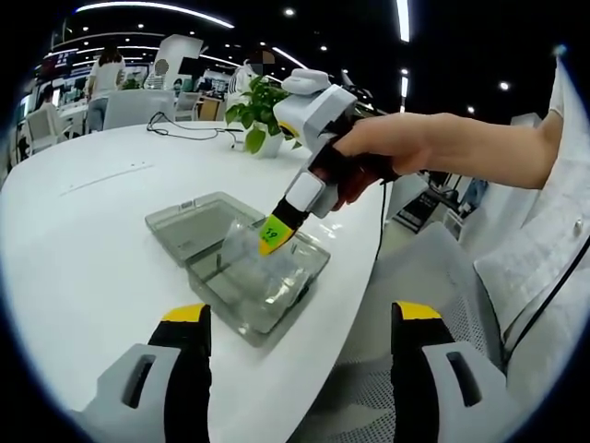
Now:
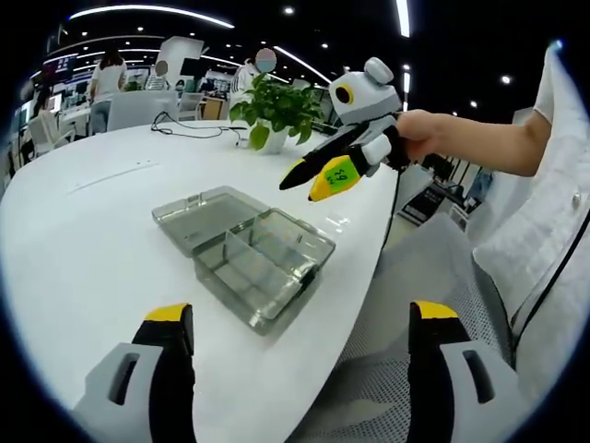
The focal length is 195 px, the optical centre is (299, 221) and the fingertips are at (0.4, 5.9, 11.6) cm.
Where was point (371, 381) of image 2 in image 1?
[367, 390]
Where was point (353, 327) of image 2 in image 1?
[347, 336]
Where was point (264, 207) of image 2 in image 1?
[258, 214]
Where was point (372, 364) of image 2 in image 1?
[369, 373]
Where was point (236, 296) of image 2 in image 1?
[228, 308]
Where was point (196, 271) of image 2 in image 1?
[190, 282]
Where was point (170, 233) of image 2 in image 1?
[163, 240]
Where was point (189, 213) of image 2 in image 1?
[182, 220]
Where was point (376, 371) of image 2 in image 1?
[372, 380]
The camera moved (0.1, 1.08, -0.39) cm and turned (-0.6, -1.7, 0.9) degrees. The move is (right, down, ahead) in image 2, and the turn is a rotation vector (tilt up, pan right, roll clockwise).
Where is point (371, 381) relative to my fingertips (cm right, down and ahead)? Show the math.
In image 1: (367, 390)
Lens distortion: too large to triangulate
Depth by eye: about 14.3 cm
Right of the camera: about 7.7 cm
Down from the camera: about 17.0 cm
From the fingertips = (right, down, depth) - fingertips = (7.7, 17.0, 14.3) - (0.4, 5.9, 11.6) = (7.3, 11.1, 2.7) cm
Between the fingers? no
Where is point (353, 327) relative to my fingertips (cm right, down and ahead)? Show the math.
In image 1: (347, 336)
Lens distortion: too large to triangulate
Depth by eye: about 22.2 cm
Right of the camera: about 7.1 cm
Down from the camera: about 13.9 cm
From the fingertips = (right, down, depth) - fingertips = (7.1, 13.9, 22.2) - (0.4, 5.9, 11.6) = (6.7, 8.0, 10.6) cm
Between the fingers? no
